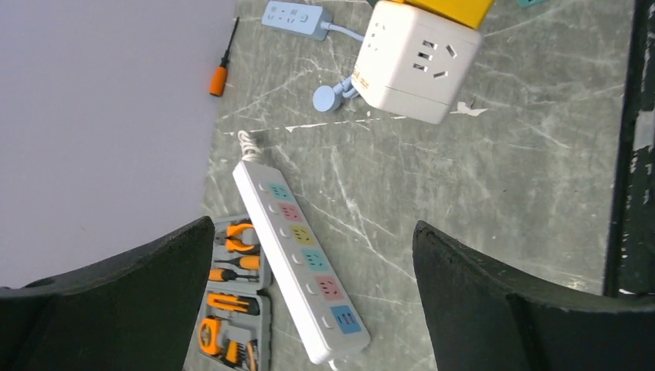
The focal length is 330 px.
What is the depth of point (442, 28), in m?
0.181
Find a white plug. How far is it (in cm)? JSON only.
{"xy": [419, 49], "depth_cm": 18.5}
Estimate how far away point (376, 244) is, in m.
0.400
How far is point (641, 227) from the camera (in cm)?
23.8
